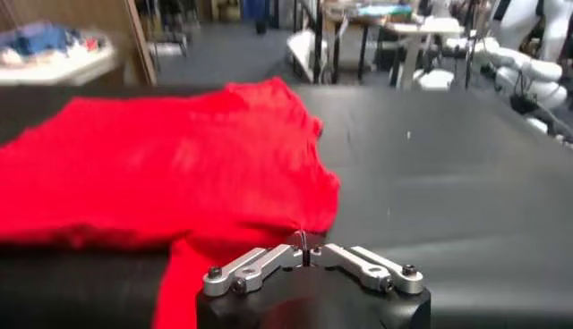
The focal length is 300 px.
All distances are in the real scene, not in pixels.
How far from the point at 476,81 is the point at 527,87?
1.724 metres

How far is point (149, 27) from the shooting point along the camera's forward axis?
4.598 meters

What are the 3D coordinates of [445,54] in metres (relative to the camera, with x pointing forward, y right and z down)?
(1.436, 0.773, -0.562)

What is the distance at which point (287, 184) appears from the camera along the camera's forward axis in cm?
35.4

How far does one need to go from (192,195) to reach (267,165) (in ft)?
0.335

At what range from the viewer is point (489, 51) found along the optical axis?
133.8 cm

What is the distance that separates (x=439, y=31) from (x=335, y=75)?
3.201ft

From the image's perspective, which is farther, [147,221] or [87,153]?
[87,153]

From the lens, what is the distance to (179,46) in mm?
4455

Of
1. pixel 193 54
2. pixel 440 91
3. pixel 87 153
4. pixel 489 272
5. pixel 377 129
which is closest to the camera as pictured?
pixel 489 272

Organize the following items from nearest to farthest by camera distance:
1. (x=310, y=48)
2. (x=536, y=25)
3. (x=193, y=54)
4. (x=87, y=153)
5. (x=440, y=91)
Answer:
(x=87, y=153) → (x=440, y=91) → (x=536, y=25) → (x=310, y=48) → (x=193, y=54)

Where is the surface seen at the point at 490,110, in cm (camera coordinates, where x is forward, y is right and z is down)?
(60.3, 41.8, -12.2)

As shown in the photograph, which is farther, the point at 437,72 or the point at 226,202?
the point at 437,72

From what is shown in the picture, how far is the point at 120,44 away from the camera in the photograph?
116.7 centimetres

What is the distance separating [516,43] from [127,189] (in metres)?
1.964

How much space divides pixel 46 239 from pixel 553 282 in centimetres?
49.5

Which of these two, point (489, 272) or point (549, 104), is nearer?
point (489, 272)

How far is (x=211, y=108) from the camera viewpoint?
1.855 ft

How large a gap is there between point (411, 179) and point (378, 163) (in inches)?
2.15

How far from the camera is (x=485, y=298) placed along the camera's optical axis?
26.2cm

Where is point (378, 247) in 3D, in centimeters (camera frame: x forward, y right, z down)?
(31.0, 9.5, 8.2)

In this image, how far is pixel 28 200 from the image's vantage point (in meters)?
0.323

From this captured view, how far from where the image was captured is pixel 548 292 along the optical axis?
0.872 feet
